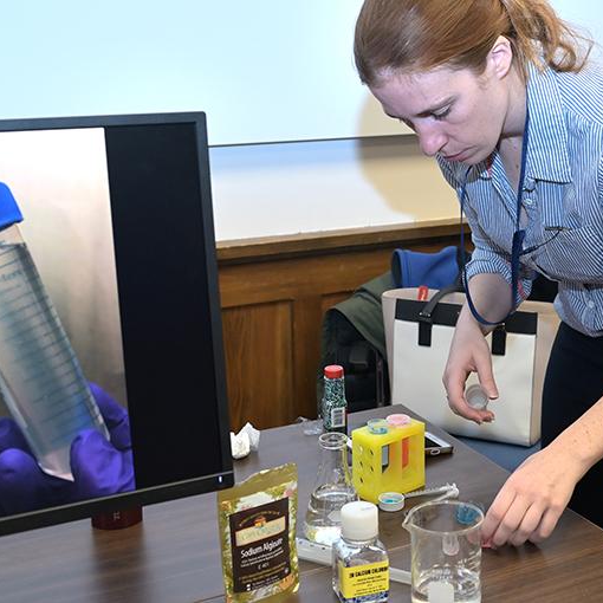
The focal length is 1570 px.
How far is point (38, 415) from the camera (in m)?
1.57
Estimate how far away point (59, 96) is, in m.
2.87
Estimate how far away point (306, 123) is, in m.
3.17
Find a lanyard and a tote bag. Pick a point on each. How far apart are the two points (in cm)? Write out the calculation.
Lanyard: at (516, 239), depth ≈ 209.1 cm
Tote bag: at (432, 356), depth ≈ 302.5 cm
Gap in the image plane ≈ 20.6 cm
Depth gap = 302.5 − 209.1 = 93.4 cm
Straight-line distance = √(gap in the image plane² + depth gap²) = √(20.6² + 93.4²) = 95.6 cm
